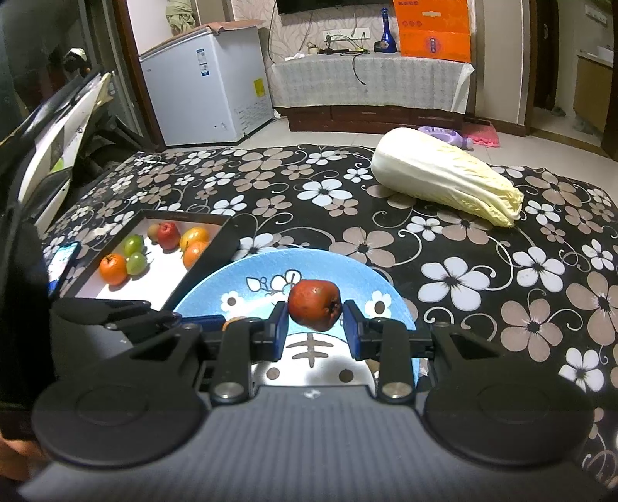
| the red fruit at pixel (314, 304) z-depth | 13 cm. |
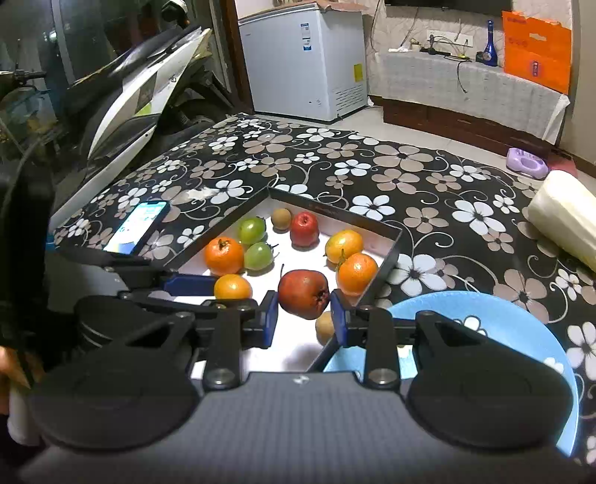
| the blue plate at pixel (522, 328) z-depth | 16 cm. |
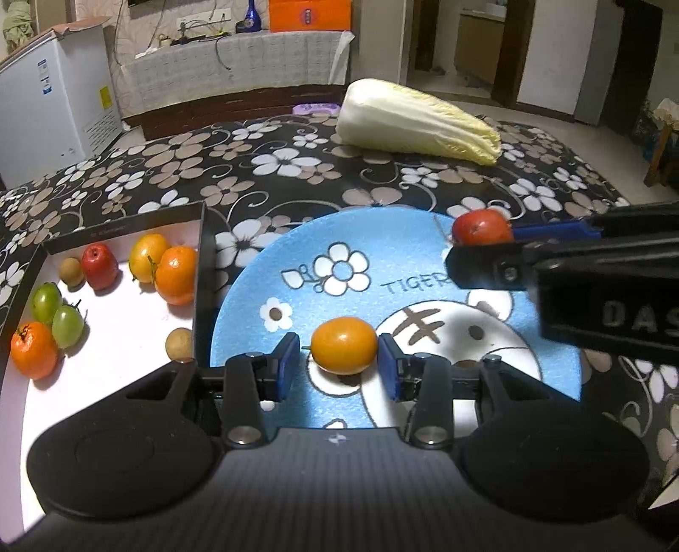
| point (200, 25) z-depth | 138 cm. |
